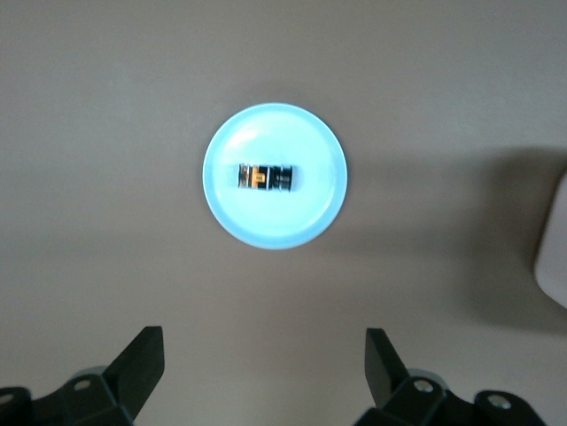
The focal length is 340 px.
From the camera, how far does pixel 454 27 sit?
41.6 centimetres

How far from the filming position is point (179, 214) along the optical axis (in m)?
0.470

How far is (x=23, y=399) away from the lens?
3.81 inches

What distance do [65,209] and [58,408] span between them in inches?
17.68

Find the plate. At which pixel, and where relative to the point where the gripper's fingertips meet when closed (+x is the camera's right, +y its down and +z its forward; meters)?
(275,223), offset (-0.004, -0.054, 0.302)

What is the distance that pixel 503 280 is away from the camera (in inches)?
18.95

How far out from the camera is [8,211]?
0.474 metres

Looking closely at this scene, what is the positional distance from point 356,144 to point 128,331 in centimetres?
42.4

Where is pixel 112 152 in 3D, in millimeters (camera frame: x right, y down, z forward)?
(-232, -86, 454)

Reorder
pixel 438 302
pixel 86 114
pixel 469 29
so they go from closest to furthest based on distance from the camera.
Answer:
pixel 469 29, pixel 86 114, pixel 438 302

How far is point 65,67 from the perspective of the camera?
433 millimetres

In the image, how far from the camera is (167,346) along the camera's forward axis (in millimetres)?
512

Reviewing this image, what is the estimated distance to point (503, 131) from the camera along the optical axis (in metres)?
0.440

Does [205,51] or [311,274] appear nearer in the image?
[205,51]

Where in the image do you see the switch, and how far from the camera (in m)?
[267,176], 0.424 m

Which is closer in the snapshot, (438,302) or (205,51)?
(205,51)

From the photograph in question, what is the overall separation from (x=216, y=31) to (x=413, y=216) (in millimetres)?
348

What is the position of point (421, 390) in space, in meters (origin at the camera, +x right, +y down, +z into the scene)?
(0.041, 0.052, 0.103)

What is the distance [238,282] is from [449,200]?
311 mm
